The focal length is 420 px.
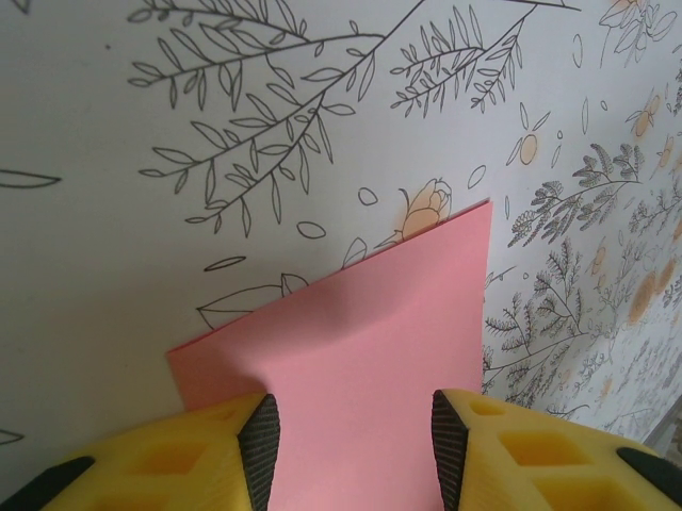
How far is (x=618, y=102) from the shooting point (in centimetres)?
15.6

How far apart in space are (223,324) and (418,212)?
5.4cm

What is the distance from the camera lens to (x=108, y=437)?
0.072 m

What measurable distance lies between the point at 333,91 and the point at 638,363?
1.188 ft

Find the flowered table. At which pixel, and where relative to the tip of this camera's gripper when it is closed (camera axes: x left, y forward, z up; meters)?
(159,245), offset (0.032, -0.026, 0.036)

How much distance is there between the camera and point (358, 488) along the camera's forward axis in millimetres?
127

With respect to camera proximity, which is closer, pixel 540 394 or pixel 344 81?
pixel 344 81

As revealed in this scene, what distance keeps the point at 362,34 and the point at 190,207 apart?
46 millimetres

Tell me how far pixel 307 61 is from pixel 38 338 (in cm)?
6.2

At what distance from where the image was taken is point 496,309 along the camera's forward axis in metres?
0.147

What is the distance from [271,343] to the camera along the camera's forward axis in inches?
3.46

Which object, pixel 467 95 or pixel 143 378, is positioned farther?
pixel 467 95

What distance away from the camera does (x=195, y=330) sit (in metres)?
0.076

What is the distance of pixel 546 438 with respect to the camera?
6.9 cm

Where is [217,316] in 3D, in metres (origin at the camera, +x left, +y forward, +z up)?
(0.024, 0.078, -0.011)

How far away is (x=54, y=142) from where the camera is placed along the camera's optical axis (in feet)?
0.179

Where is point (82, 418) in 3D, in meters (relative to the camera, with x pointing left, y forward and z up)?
(0.044, 0.068, -0.027)

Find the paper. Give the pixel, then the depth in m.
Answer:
[362,342], 0.106 m

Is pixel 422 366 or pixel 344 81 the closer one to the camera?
pixel 344 81
